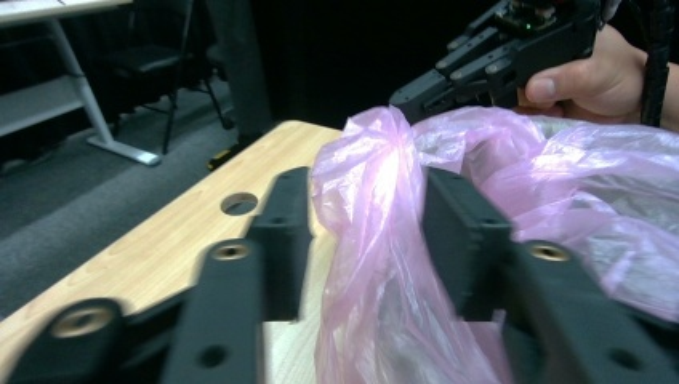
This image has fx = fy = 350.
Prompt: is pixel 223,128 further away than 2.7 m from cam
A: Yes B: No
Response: B

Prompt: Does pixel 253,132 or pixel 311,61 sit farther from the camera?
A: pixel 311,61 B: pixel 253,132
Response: B

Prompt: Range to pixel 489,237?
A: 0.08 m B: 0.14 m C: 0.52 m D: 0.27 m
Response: A

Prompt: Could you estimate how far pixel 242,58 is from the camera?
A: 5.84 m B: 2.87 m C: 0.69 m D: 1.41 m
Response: D

